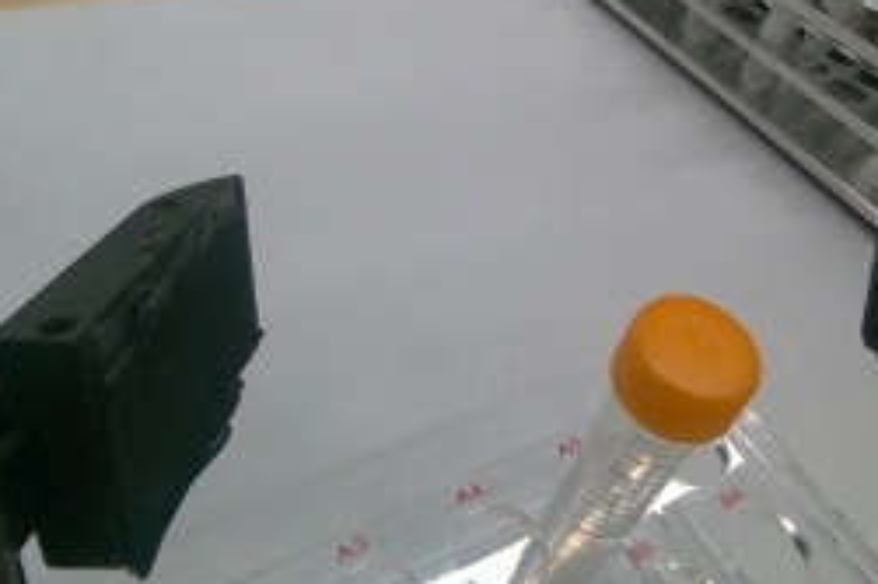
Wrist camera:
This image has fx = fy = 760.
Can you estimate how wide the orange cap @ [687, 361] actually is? 0.020 meters
